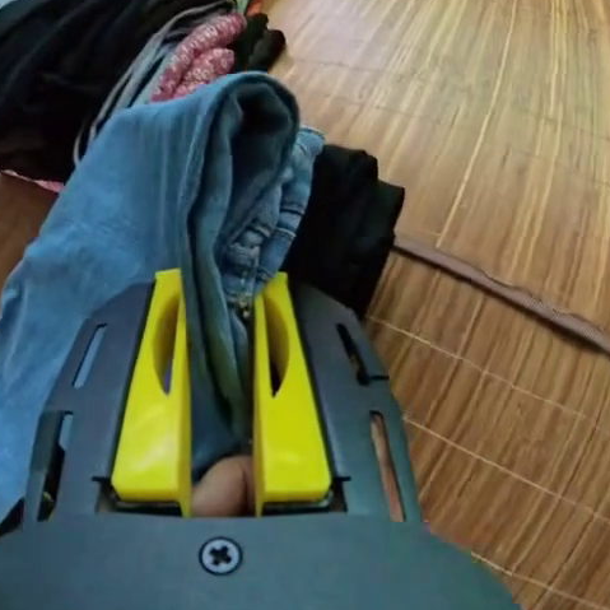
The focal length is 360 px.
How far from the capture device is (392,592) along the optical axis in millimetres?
44

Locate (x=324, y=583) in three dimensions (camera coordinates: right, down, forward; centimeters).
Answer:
(0.5, 4.1, 4.5)

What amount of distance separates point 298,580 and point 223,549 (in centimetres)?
1.3

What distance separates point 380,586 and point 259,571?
0.02 meters

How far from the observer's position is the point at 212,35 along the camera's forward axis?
0.986ft

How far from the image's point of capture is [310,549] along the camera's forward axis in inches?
1.90

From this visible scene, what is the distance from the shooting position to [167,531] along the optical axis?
0.151ft

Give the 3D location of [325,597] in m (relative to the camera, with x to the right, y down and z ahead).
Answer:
(0.005, 0.043, 0.043)

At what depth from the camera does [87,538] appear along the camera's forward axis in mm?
42

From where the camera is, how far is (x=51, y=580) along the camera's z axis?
3.5 cm

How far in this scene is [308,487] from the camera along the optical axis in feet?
0.21

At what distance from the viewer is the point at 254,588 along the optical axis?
0.04 metres

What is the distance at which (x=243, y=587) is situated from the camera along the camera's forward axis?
0.04m

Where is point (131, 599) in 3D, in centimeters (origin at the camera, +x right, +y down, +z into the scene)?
(-2.2, 4.3, 3.7)
